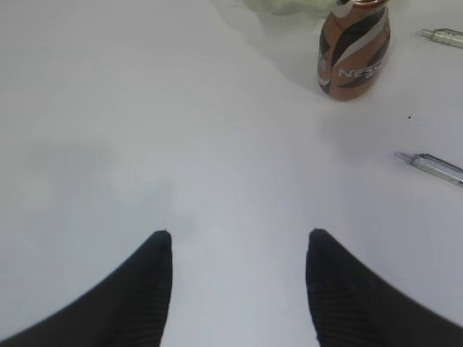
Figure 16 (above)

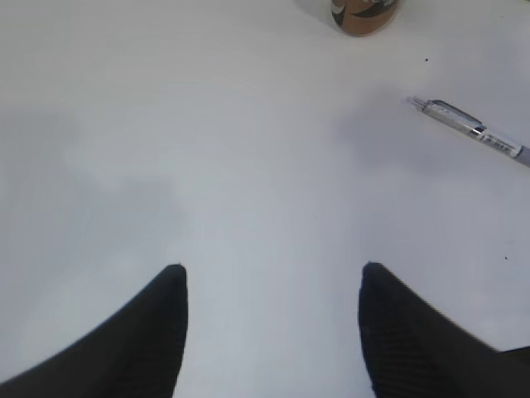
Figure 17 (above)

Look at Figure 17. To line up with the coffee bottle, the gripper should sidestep right.
